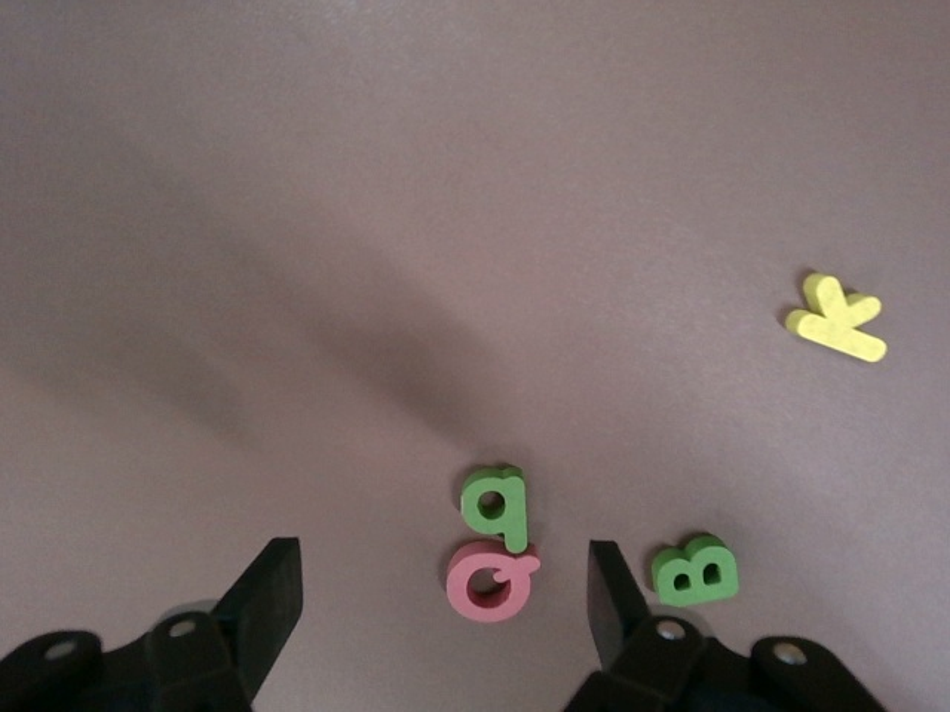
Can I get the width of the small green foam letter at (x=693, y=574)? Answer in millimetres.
My estimate is 32 mm.
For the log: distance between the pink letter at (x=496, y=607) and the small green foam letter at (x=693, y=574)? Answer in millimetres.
Around 77 mm, point to point.
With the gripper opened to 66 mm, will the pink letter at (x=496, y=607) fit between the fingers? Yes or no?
yes
